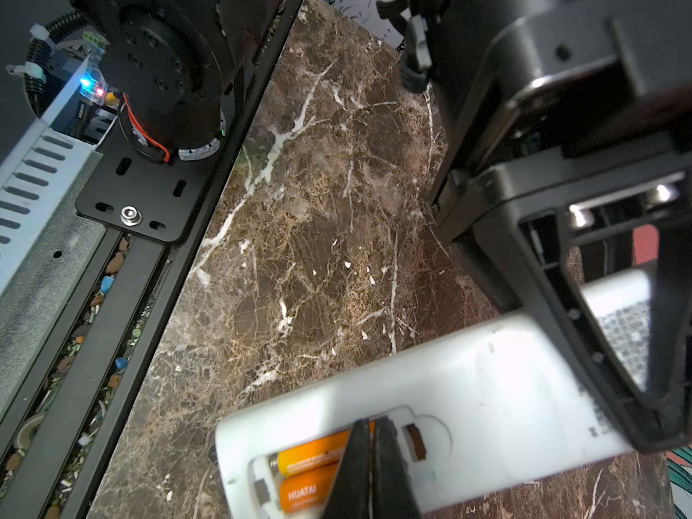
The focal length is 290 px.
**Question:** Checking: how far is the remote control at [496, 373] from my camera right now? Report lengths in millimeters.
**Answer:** 88 mm

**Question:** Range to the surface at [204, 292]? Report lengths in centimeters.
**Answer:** 25.0 cm

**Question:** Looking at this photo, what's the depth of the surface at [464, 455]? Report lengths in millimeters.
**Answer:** 88 mm

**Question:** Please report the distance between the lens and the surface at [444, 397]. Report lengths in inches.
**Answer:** 3.6 in

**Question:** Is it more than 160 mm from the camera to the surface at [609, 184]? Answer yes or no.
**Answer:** no

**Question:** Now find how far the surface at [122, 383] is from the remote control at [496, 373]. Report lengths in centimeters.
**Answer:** 24.6 cm

